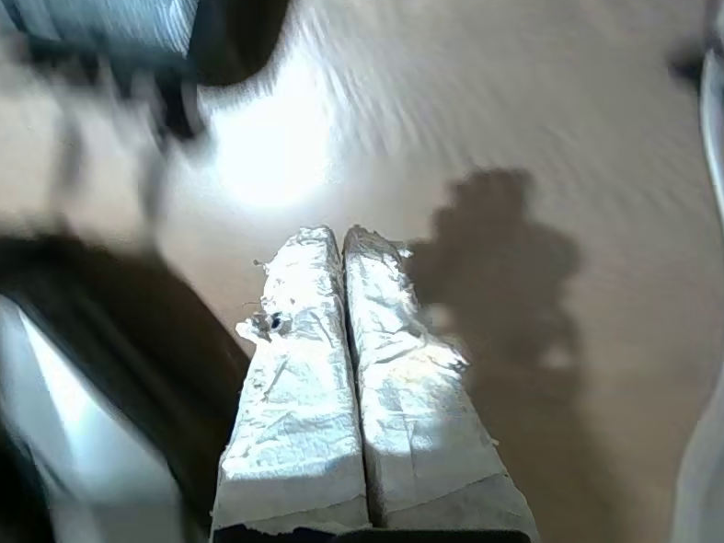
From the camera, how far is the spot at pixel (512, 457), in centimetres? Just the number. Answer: 66.2
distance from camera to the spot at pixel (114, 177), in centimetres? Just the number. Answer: 59.6
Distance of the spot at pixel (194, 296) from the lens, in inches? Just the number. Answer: 24.5
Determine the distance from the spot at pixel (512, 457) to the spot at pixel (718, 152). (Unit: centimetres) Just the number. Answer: 36.0
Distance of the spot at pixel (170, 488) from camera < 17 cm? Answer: nope
